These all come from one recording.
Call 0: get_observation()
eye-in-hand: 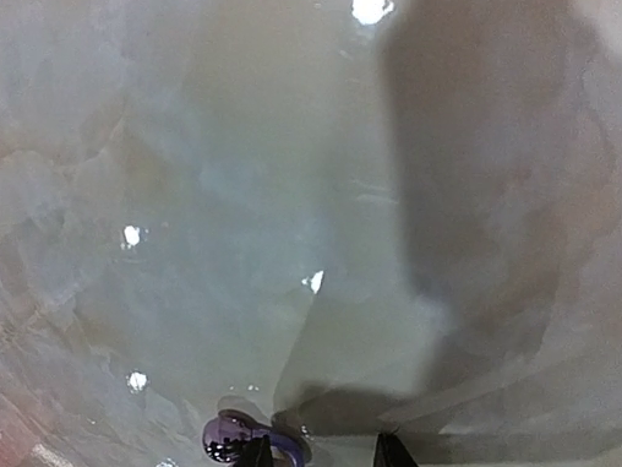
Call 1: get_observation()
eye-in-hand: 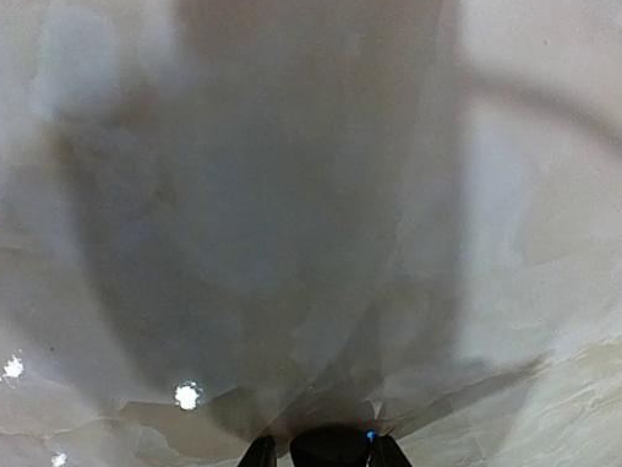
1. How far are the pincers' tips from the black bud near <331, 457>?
approx 0.8 cm
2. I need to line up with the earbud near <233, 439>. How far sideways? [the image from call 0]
Approximately 2.4 cm to the left.
